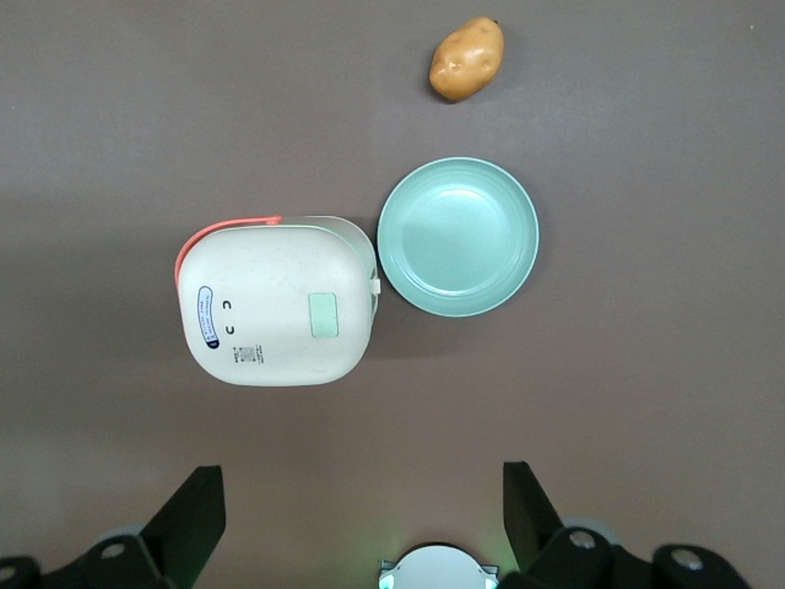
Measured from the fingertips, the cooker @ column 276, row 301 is thirty-two centimetres away.
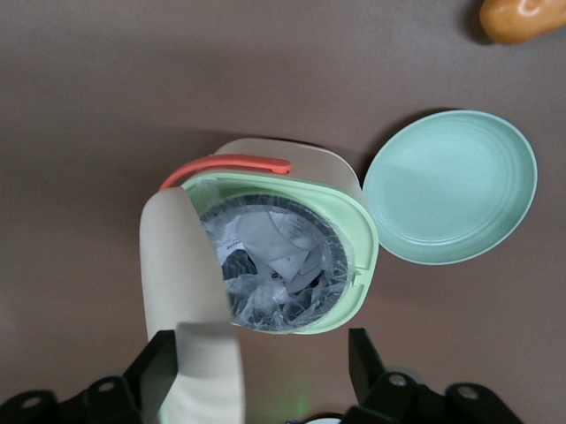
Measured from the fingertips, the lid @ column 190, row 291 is four centimetres away.
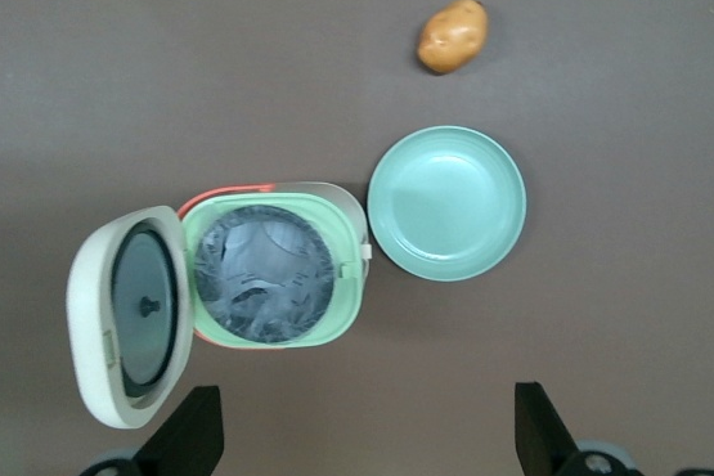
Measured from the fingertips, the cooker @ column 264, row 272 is thirty-five centimetres away.
